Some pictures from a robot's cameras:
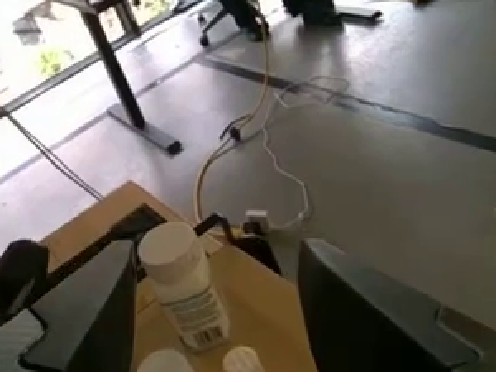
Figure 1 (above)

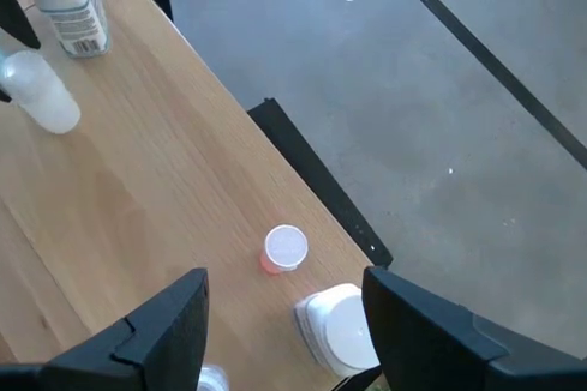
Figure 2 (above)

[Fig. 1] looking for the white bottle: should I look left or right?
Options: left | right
left
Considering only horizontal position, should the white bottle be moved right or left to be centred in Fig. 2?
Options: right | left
right
